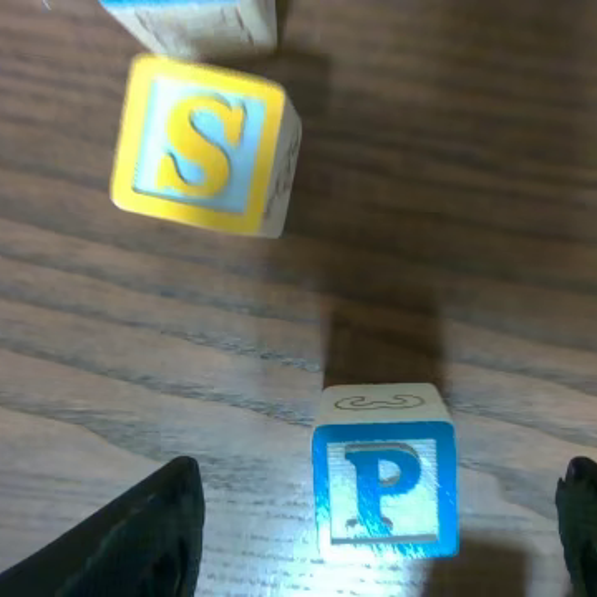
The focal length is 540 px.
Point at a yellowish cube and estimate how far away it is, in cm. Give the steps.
Position in the image: (209, 135)
Edge pixels: (193, 224), (222, 71)
Apparent size = √((222 − 193)² + (224 − 71)²) = 156 px
Actual size ≈ 3.0 cm
Depth = focal length × actual size ÷ apparent size = 540 × 3.0 ÷ 156 = 10.4 cm
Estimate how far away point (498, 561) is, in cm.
14.6
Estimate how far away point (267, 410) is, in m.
0.14
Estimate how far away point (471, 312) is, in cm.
13.9
